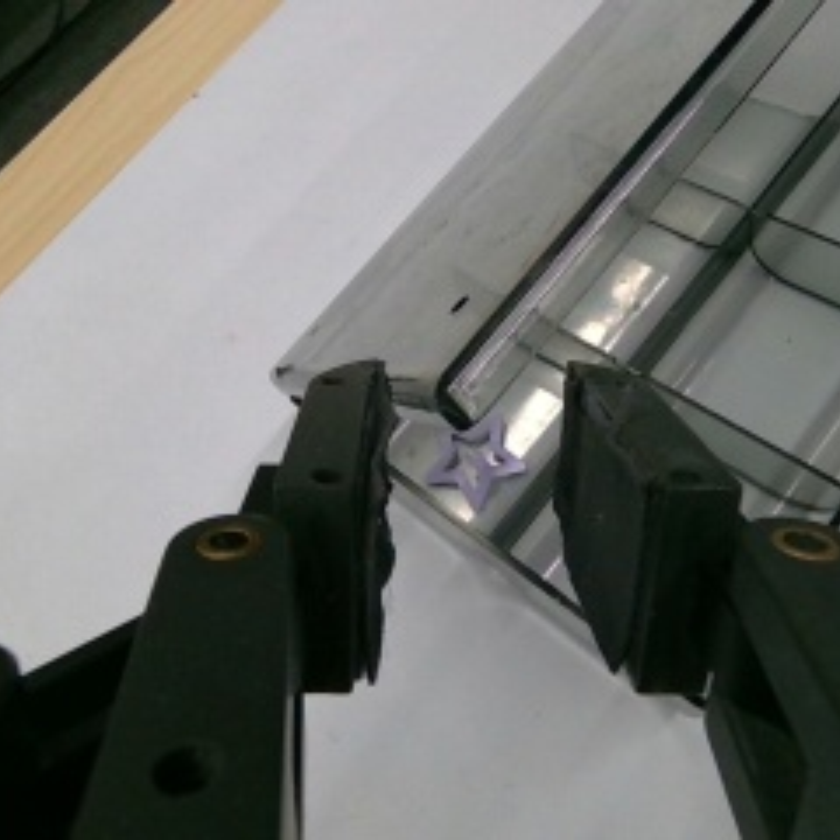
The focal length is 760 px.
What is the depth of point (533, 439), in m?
0.224
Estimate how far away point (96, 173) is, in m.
0.367
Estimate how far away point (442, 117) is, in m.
0.291
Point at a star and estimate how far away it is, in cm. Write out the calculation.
Position in the image: (474, 463)
Edges: (449, 485), (506, 428)
Size in pixels = √((506 − 449)² + (485 − 428)²) = 81 px
Real size ≈ 2.4 cm
Depth = focal length × real size / size in pixels = 760 × 2.4 / 81 = 22.5 cm
